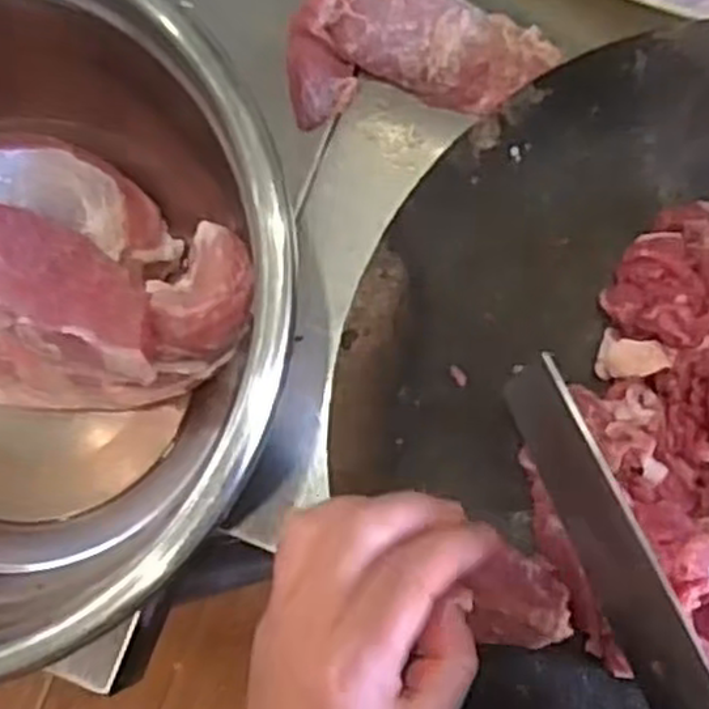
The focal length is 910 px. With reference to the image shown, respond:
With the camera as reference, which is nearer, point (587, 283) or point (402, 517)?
point (402, 517)

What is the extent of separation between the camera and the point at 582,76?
0.40 metres

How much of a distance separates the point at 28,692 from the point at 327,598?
992 millimetres

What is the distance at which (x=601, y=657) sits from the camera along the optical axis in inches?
13.75

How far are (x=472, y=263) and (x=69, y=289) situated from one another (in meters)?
0.17

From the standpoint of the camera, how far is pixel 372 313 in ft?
1.28

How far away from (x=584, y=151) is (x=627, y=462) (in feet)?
0.44

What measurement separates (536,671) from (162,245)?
255 millimetres

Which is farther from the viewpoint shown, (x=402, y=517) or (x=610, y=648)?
(x=610, y=648)

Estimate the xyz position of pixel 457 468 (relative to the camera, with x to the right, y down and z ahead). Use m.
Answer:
(0.043, 0.048, 0.374)

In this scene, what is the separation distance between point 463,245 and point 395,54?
10.8cm

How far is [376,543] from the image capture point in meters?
0.30

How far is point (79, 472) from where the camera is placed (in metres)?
0.46

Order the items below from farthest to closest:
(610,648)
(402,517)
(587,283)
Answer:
(587,283) > (610,648) > (402,517)

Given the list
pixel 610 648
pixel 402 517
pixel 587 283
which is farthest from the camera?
pixel 587 283

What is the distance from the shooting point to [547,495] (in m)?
0.35

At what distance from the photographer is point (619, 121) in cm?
39.3

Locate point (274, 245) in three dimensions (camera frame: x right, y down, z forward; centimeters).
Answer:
(-2.8, -3.7, 32.9)

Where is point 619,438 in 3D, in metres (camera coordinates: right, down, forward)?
(0.102, 0.034, 0.348)

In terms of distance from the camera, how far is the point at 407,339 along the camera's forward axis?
15.20 inches

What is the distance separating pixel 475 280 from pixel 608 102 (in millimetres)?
93

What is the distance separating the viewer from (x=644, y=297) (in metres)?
0.36
